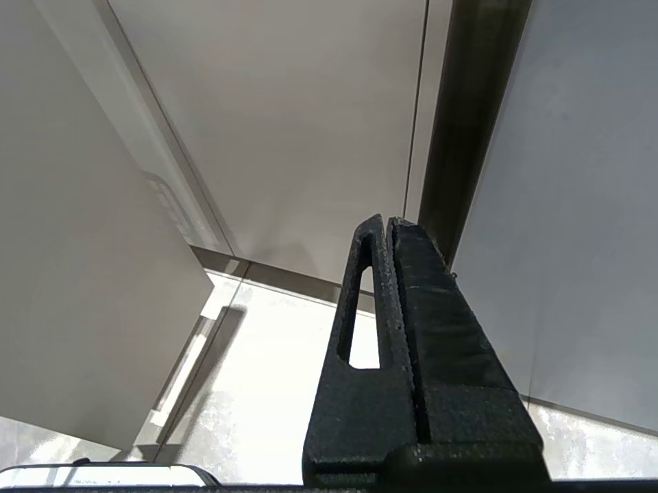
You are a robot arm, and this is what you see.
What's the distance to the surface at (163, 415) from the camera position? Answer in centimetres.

84.4 centimetres, roughly.

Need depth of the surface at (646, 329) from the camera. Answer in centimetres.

The depth is 44.6 centimetres.

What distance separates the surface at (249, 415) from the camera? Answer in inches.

Somewhere near 32.8 inches.

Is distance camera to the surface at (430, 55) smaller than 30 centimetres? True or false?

false

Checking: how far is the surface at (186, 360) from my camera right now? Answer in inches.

The camera is 35.0 inches from the surface at (186, 360).

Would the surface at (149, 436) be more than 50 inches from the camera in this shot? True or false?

false

